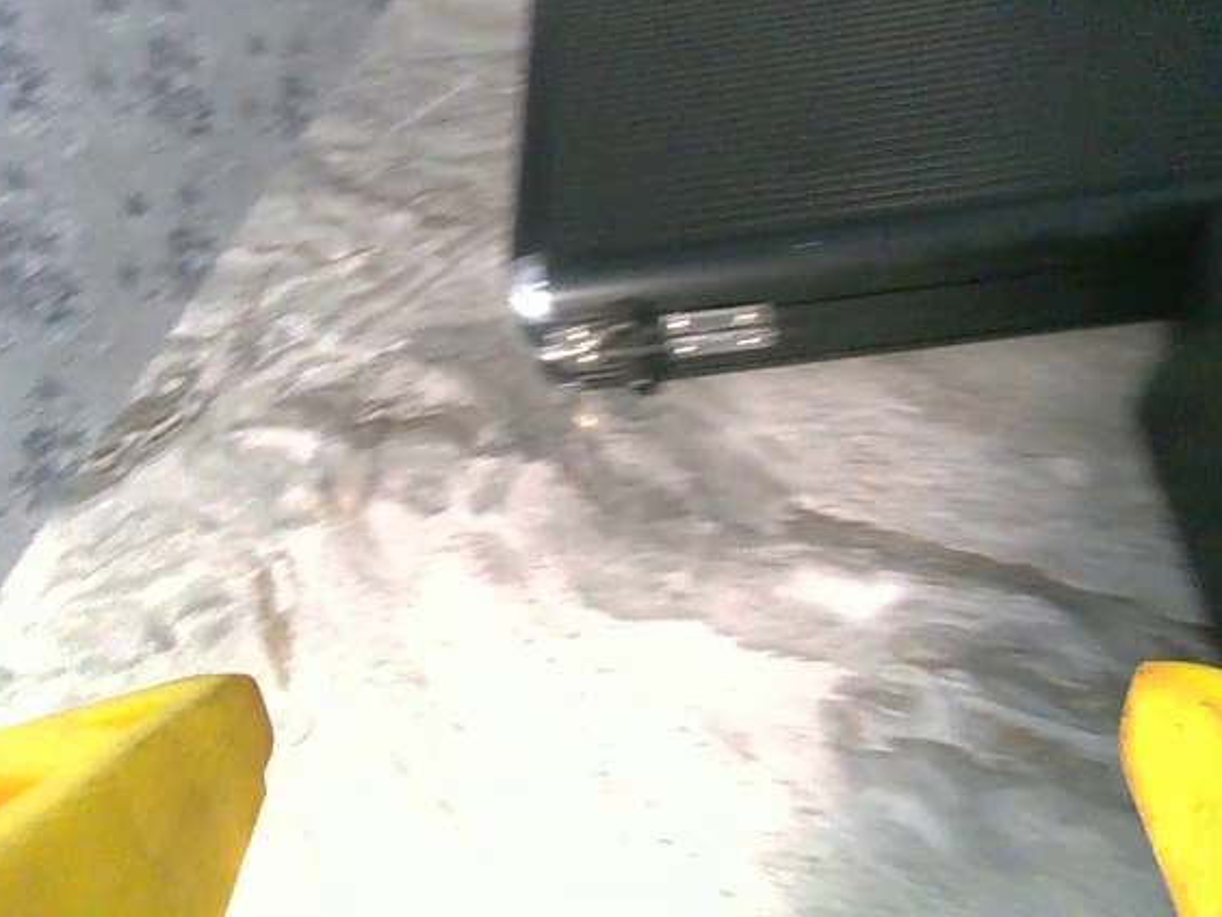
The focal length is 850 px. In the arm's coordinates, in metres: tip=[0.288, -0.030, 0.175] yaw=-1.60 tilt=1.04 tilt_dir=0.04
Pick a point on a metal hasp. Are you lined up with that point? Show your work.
Metal hasp: at (627, 347)
Spot straight below the gripper: (760, 864)
Offset right in the image: about -0.034 m
Offset up in the image: about 0.145 m
Image right, in the arm's axes = (cos(yaw), sin(yaw)) = (cos(-1.60), sin(-1.60)) = (-0.029, -1.000)
Image up, in the arm's axes = (-sin(yaw), cos(yaw)) = (1.000, -0.029)
Move = offset right * image right + offset up * image up = -0.034 * (-0.029, -1.000) + 0.145 * (1.000, -0.029) = (0.146, 0.030) m
New position = tip + move = (0.288, -0.030) + (0.146, 0.030) = (0.434, 0.000) m
Length of the move = sqrt(0.146^2 + 0.030^2) = 0.149 m
Lined up (within 0.02 m)? 0.149 >= 0.02, so no
